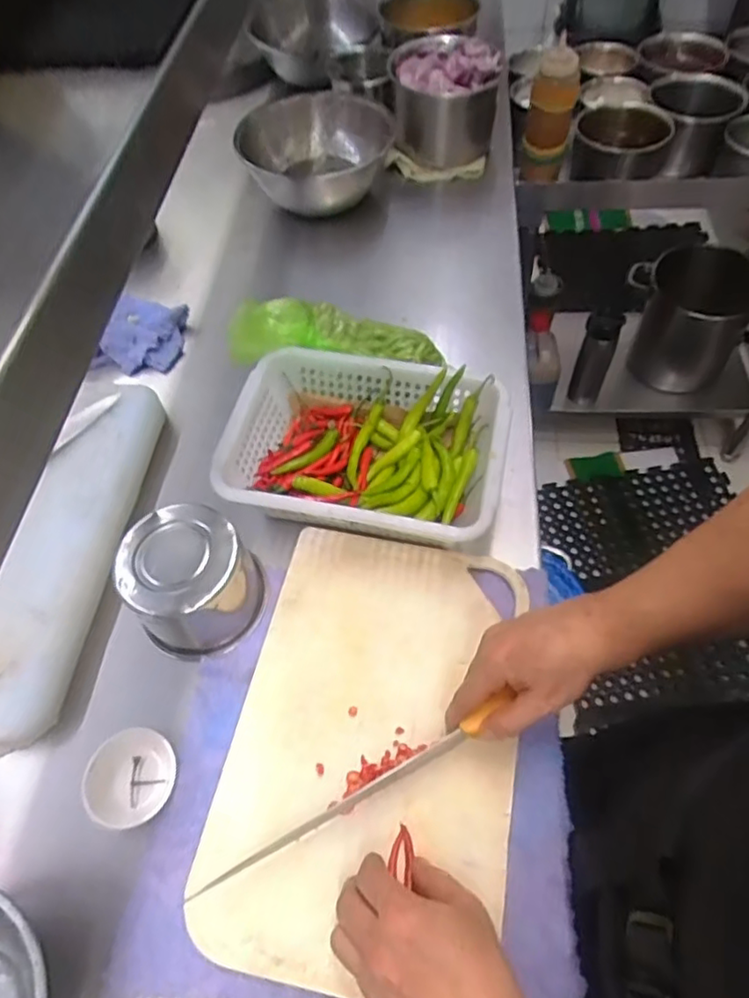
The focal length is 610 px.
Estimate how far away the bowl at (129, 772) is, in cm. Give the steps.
Edge pixels: (129, 728), (129, 829)
True span ≈ 8.2 cm
Apparent span = 829 - 728 = 101 px
Distance from the camera = focal length × true span / apparent span = 610 × 8.2 / 101 = 49.5 cm
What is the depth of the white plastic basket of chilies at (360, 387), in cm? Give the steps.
Edge pixels: (226, 422), (505, 471)
True span ≈ 28.5 cm
Apparent span = √((505 - 226)² + (471 - 422)²) = 283 px
Distance from the camera = focal length × true span / apparent span = 610 × 28.5 / 283 = 61.4 cm
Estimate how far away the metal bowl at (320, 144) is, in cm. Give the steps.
Edge pixels: (232, 144), (393, 144)
True span ≈ 23.2 cm
Apparent span = 393 - 232 = 161 px
Distance from the camera = focal length × true span / apparent span = 610 × 23.2 / 161 = 87.9 cm
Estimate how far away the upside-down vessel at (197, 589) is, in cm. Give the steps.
Edge pixels: (190, 504), (190, 655)
True span ≈ 13.6 cm
Apparent span = 655 - 504 = 151 px
Distance from the camera = focal length × true span / apparent span = 610 × 13.6 / 151 = 54.9 cm
